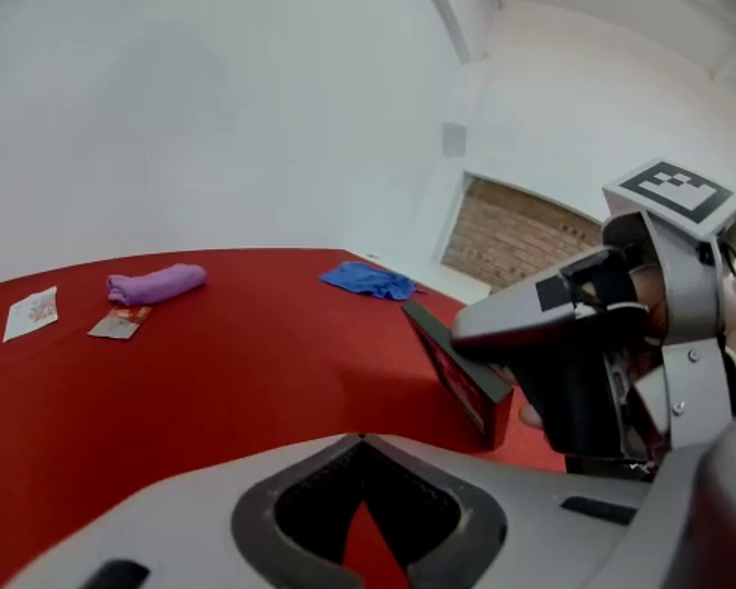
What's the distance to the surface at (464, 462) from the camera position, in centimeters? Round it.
6
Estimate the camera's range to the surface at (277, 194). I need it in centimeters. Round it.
63
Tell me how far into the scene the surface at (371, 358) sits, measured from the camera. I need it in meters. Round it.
0.30
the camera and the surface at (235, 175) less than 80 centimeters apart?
Yes
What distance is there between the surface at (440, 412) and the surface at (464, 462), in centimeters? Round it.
19
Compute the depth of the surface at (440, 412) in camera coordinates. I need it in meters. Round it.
0.23
